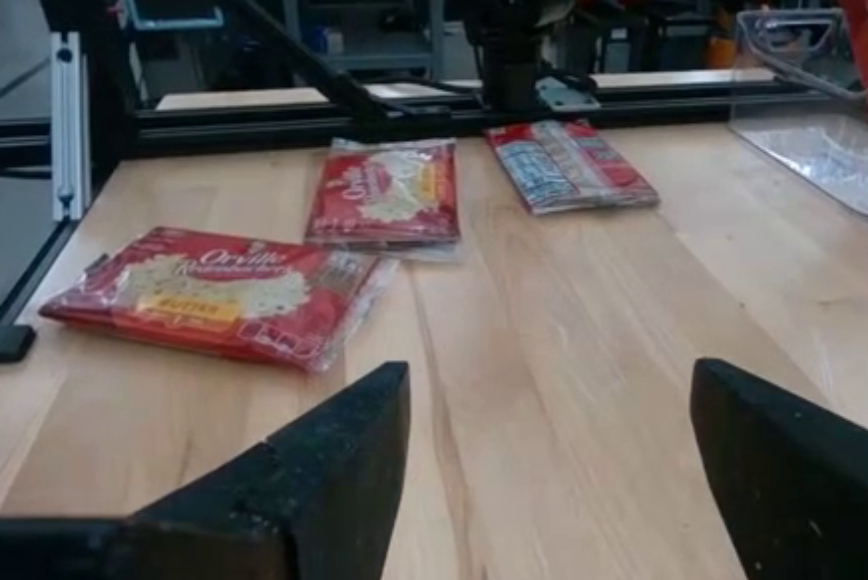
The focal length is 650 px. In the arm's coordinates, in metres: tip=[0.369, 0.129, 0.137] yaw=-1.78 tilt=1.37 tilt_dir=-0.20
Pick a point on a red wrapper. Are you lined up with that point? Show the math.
Red wrapper: pixel (251, 299)
Going straight down, the gripper lands: below the picture
Gap right in the picture ≈ -0.146 m
Gap up in the picture ≈ 0.208 m
Picture right, in the arm's axes = (cos(yaw), sin(yaw)) = (cos(-1.78), sin(-1.78)) = (-0.208, -0.978)
Picture up, in the arm's axes = (-sin(yaw), cos(yaw)) = (0.978, -0.208)
Move = gap right * picture right + gap up * picture up = -0.146 * (-0.208, -0.978) + 0.208 * (0.978, -0.208) = (0.234, 0.100) m
Goal = tip + move = (0.369, 0.129) + (0.234, 0.100) = (0.603, 0.229) m
Length of the move = sqrt(0.234^2 + 0.100^2) = 0.254 m
Lined up (within 0.02 m)? 0.254 >= 0.02, so no
